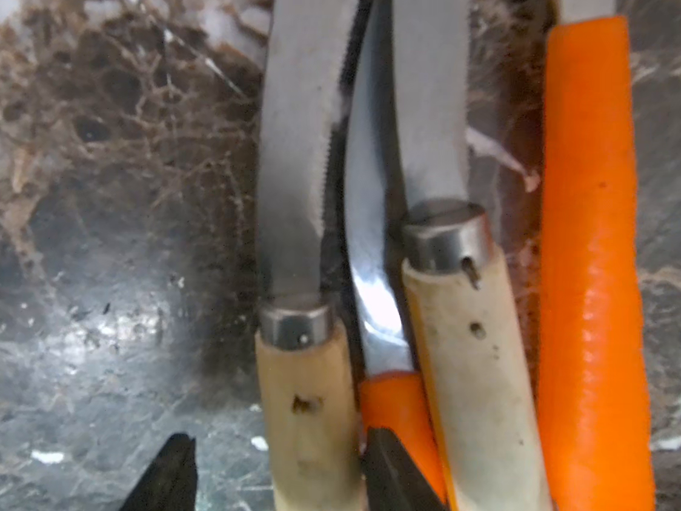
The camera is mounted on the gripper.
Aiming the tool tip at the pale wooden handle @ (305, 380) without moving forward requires 0 cm right and 2 cm up.
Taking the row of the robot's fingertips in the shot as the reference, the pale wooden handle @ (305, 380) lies above it.
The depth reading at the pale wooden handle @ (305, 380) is 8 cm.
